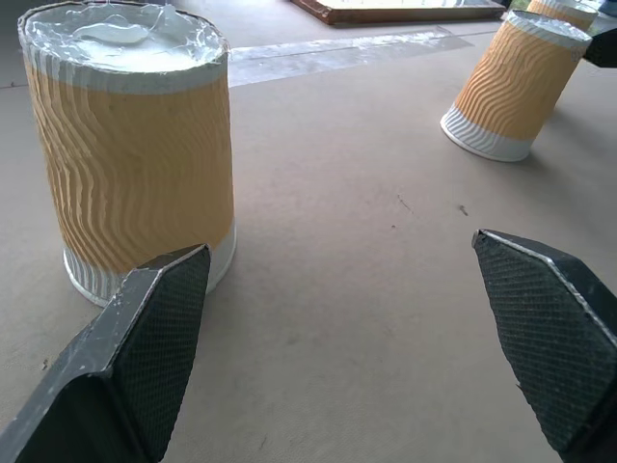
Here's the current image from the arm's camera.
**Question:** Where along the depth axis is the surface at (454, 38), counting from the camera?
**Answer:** 481 mm.

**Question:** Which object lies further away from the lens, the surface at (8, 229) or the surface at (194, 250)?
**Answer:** My answer is the surface at (8, 229).

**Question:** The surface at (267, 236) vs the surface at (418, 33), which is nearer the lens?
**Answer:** It looks like the surface at (267, 236) is nearer.

